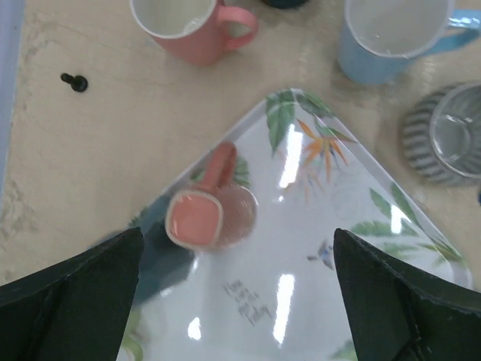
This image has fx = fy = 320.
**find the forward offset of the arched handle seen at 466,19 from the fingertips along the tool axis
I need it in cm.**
18.9 cm from the fingertips.

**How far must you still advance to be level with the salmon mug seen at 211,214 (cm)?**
The salmon mug seen at 211,214 is 8.2 cm ahead.

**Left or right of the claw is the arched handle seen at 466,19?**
Going by the photo, right.

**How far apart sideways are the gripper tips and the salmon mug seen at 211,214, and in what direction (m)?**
Approximately 0.029 m to the left.

